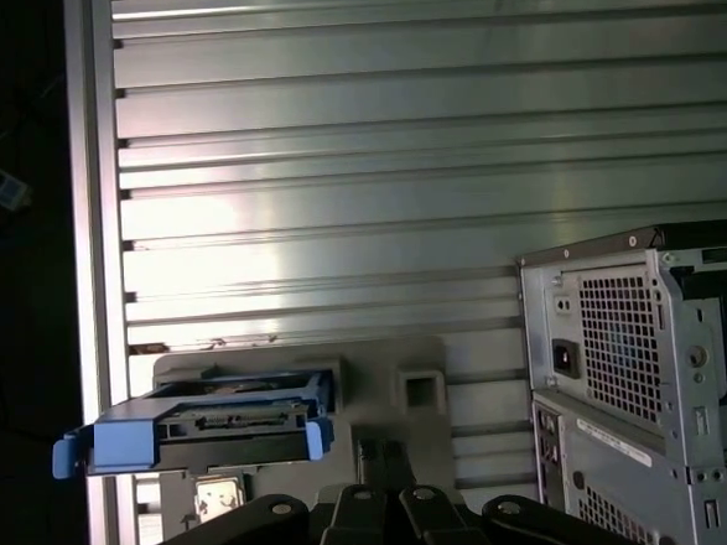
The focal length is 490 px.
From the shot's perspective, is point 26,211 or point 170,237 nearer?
point 170,237

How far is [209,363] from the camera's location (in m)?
0.359

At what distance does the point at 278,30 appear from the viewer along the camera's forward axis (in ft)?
1.254

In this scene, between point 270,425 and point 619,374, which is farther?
point 619,374

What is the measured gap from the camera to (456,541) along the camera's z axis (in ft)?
0.298

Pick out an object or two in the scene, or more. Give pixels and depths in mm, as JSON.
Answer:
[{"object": "disk", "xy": [217, 424], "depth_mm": 215}]

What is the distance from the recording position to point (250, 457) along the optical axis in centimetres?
21.4

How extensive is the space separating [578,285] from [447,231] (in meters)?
0.106

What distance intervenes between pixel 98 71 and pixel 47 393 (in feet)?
3.478

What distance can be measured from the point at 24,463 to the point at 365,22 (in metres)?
1.299

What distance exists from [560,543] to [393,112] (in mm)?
338

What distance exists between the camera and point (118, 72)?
0.375 m

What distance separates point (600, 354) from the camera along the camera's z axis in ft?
0.965

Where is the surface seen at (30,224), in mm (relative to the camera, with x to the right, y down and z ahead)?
(-816, -117, 1168)

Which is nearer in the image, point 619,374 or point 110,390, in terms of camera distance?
point 619,374

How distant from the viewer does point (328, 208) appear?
1.239 ft

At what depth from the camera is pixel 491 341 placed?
0.378 m

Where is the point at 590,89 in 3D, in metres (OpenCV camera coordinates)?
(0.180, -0.145, 0.391)
